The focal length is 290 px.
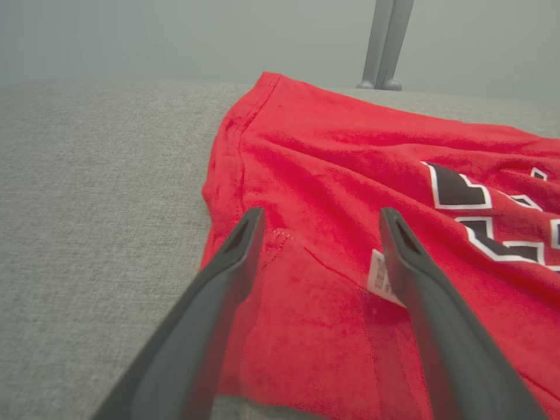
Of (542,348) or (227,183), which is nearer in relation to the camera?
(542,348)

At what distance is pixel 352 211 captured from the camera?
0.491 ft

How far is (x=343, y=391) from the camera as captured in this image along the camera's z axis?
10.5cm

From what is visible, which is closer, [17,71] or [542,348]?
[542,348]

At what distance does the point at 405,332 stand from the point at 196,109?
0.739 feet

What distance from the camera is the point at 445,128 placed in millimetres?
199

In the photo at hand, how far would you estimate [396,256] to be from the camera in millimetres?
82

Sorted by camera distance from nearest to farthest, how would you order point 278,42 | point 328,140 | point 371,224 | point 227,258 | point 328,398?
1. point 227,258
2. point 328,398
3. point 371,224
4. point 328,140
5. point 278,42

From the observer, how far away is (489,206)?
140 mm

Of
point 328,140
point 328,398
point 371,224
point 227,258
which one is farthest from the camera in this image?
point 328,140

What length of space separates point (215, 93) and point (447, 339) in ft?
0.894

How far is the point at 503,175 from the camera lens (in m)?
0.164

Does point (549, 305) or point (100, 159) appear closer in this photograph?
point (549, 305)

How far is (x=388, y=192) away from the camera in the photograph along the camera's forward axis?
0.151 m

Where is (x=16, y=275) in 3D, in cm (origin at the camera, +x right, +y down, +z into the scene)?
(-12.4, 3.1, 14.5)

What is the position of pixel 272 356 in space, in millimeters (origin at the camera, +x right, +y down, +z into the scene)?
(-3, 57, 114)

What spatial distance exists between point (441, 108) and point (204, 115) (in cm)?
22.1

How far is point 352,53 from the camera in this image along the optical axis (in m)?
0.539

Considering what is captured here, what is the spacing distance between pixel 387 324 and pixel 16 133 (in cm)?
28.8

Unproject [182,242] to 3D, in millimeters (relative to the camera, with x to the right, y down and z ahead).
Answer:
(-49, 17, 153)

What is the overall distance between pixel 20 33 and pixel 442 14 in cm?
78.0

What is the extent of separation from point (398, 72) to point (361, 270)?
58.1 cm

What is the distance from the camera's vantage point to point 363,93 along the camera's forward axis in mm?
292
